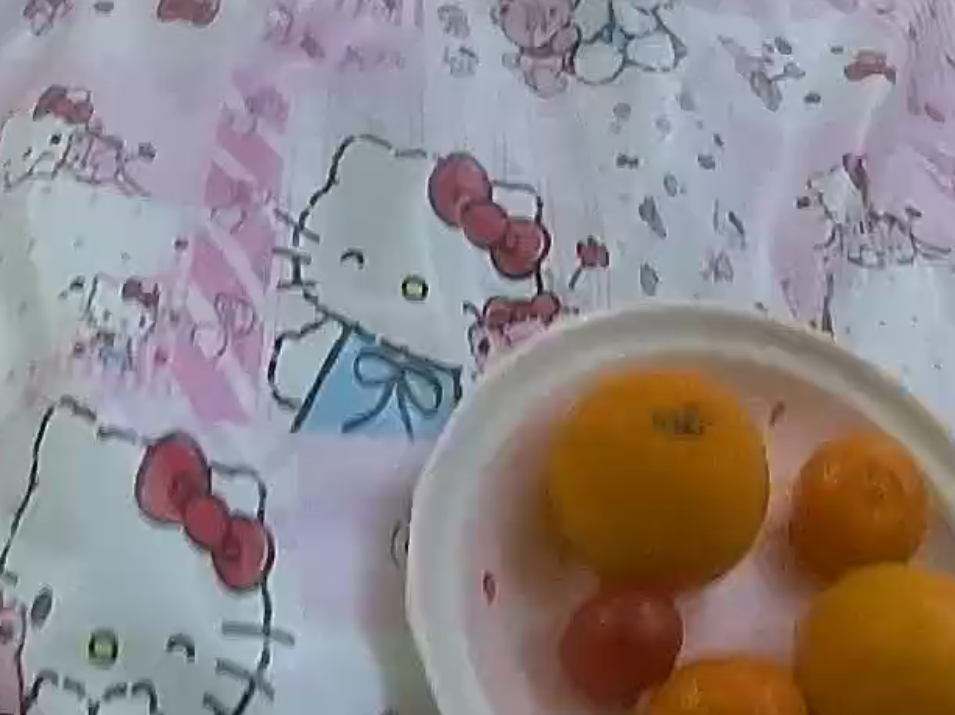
[request] If you pan a magnifier upward starting at the photo's bottom edge, which of the red tomato @ column 622, row 637 or the orange @ column 656, row 468 does it pass over first?
[reply] the red tomato
[request] Which would hide a larger part of the camera image when carried close to the lens, the orange @ column 656, row 468 or the red tomato @ column 622, row 637?
[reply] the orange
[request] Suppose the right side of the image were blacked out. Would the red tomato @ column 622, row 637 be hidden?
[reply] yes
[request] If a gradient fades the image to black at its bottom edge, which of the orange @ column 656, row 468 or the red tomato @ column 622, row 637 would be dimmed more?
[reply] the red tomato
[request] If the left and right halves of the photo were swapped, would the orange @ column 656, row 468 end up in the right half?
[reply] no
